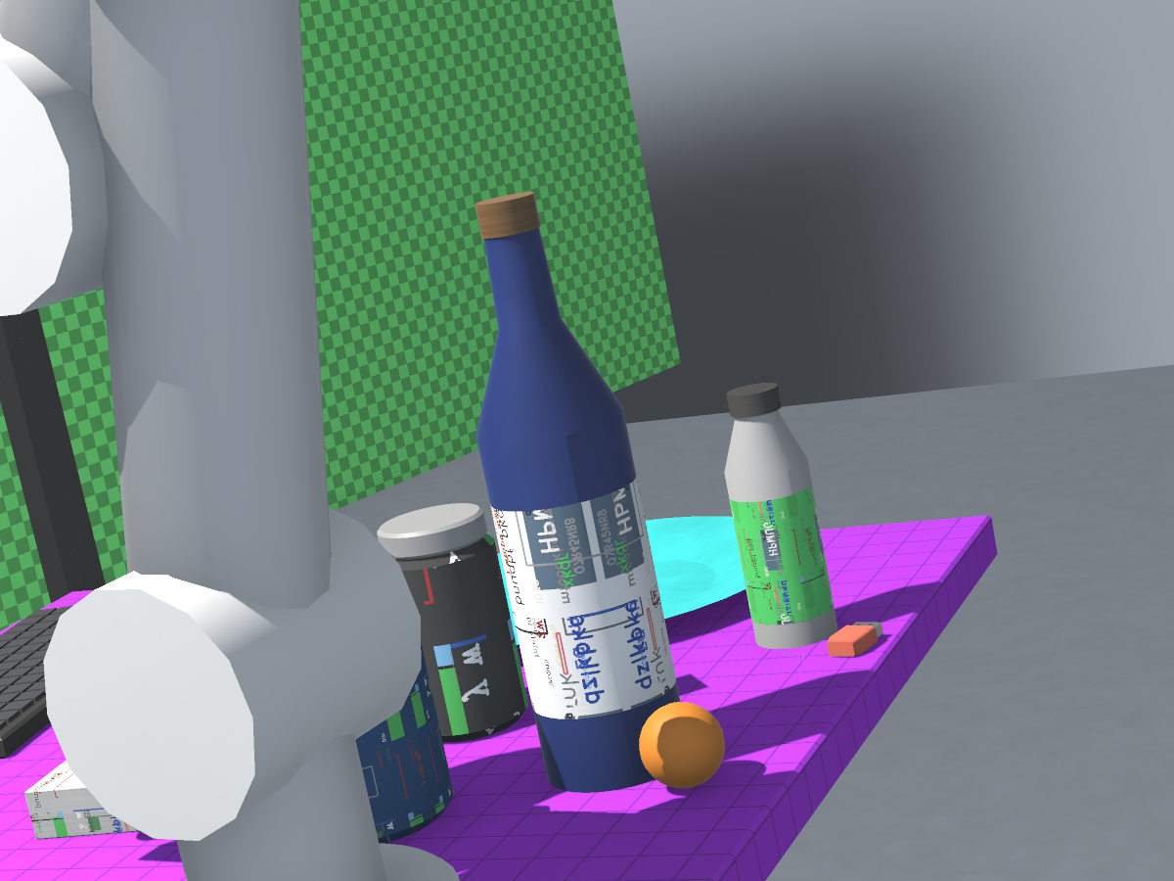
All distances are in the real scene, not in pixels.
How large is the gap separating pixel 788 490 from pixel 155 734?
494 mm

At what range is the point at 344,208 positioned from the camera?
19.831ft

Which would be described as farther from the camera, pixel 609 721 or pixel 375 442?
pixel 375 442

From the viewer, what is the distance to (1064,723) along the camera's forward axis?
3.478 meters

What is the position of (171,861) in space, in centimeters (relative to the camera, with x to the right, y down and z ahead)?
(-21.5, 21.8, 118.4)

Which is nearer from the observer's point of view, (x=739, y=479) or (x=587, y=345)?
(x=739, y=479)

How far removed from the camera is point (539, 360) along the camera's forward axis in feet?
3.709

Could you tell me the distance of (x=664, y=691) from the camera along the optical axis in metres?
1.167

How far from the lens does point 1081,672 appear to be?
12.085 feet

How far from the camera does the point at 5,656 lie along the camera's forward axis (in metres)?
1.604

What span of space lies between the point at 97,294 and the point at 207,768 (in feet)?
15.255

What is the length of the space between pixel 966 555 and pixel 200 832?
2.217 ft

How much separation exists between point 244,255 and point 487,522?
4655mm

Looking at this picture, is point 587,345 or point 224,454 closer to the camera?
point 224,454

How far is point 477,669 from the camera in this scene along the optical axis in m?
1.270

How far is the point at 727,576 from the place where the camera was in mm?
1483

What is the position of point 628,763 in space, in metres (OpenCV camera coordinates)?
(0.021, 0.163, 1.158)

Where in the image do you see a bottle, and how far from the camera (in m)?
(567, 524), 1.132 m
